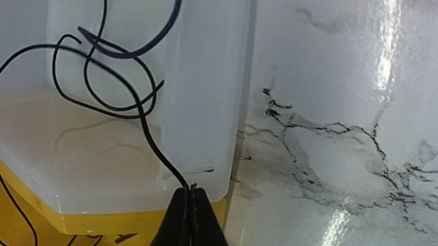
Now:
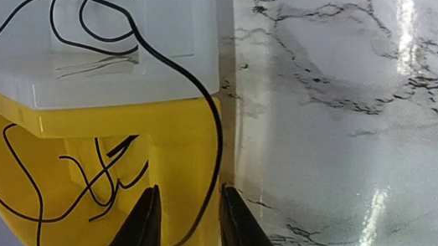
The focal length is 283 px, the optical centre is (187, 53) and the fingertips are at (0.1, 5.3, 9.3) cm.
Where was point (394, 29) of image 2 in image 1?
[389, 154]
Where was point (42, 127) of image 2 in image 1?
[65, 228]
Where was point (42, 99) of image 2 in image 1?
[66, 206]
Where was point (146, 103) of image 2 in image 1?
[163, 210]
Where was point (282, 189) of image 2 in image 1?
out of view
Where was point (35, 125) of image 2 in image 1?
[57, 223]
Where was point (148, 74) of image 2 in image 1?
[169, 190]
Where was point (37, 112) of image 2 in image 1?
[60, 215]
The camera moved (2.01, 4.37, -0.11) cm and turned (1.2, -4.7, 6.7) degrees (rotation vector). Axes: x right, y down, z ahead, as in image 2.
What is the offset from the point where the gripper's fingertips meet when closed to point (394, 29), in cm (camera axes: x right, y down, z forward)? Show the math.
In image 1: (389, 154)
Lens distortion: too large to triangulate
Depth ≈ 8.8 cm
Right of the camera ≈ 7.9 cm
Down from the camera ≈ -0.9 cm
Offset = (right, down, depth) - fingertips = (7.9, -0.9, 8.8) - (0.1, 5.3, 9.3) = (7.8, -6.2, -0.5) cm
Between the fingers? no
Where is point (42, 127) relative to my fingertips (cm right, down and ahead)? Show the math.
In image 1: (65, 228)
Lens distortion: too large to triangulate
Depth ≈ 8.7 cm
Right of the camera ≈ -5.0 cm
Down from the camera ≈ 2.6 cm
Offset = (right, down, depth) - fingertips = (-5.0, 2.6, 8.7) - (0.1, 5.3, 9.3) = (-5.1, -2.7, -0.6) cm
Between the fingers? no
